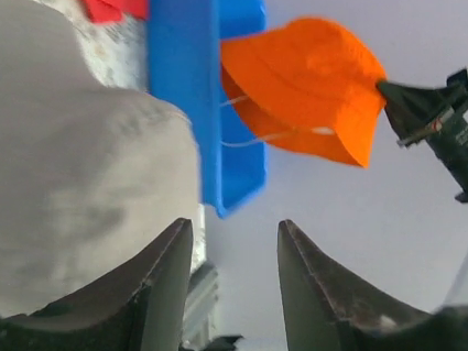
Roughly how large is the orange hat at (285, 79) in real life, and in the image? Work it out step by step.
Physical span ~ 22.6 cm
Endpoints: (223, 65), (384, 103)
Span in the image = sqrt((384 - 223)**2 + (103 - 65)**2) = 165 px
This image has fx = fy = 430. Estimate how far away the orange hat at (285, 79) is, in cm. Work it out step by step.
Depth = focal length * physical span / span in the image = 430 * 22.6 / 165 = 58.9 cm
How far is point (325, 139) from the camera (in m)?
0.547
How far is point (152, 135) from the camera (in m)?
0.221
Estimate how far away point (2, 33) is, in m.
0.242
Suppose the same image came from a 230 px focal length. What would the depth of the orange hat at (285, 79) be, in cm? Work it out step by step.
Depth = focal length * physical span / span in the image = 230 * 22.6 / 165 = 31.5 cm
